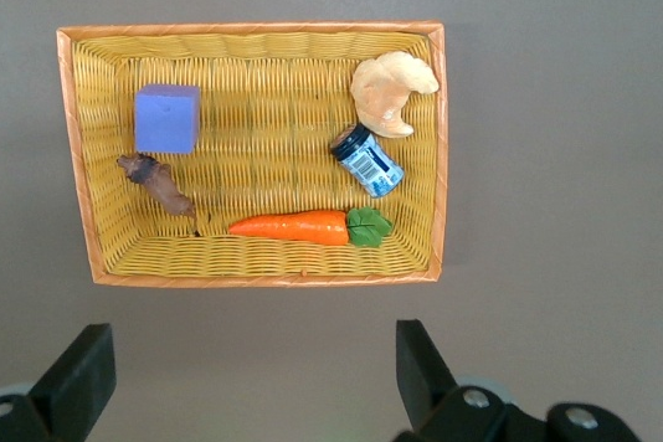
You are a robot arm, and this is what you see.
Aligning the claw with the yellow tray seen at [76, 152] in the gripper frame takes 0.208 m left and 0.022 m up.
